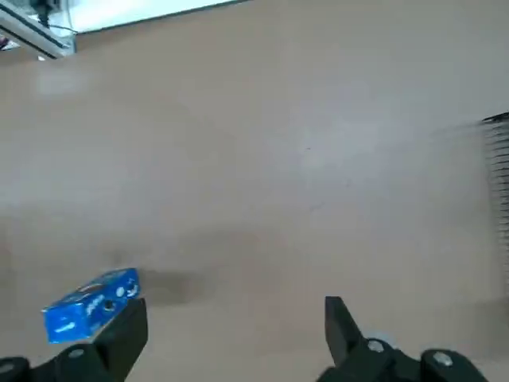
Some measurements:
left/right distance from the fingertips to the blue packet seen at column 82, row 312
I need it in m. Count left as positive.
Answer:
0.245
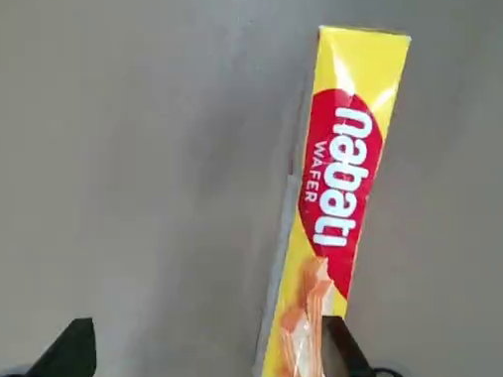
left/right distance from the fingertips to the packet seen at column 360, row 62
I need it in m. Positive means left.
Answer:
-0.057
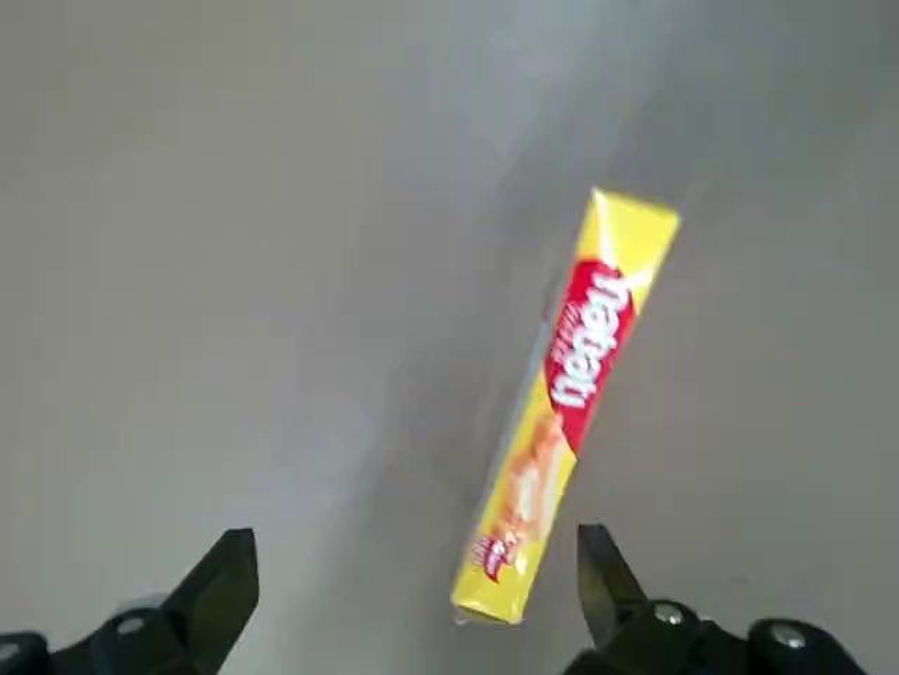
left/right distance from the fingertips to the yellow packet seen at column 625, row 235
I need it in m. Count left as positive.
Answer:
-0.076
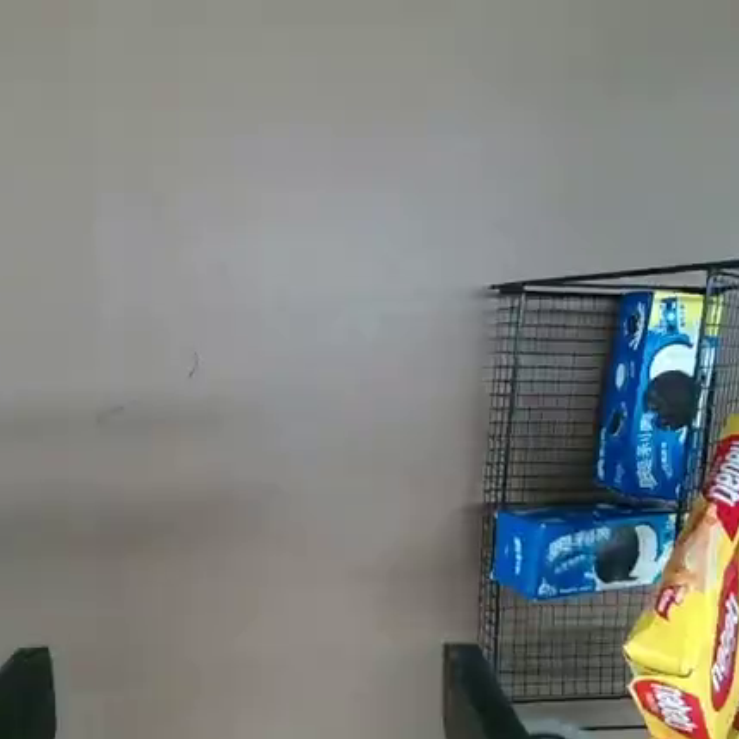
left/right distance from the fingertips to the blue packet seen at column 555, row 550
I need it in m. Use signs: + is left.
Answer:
-0.210
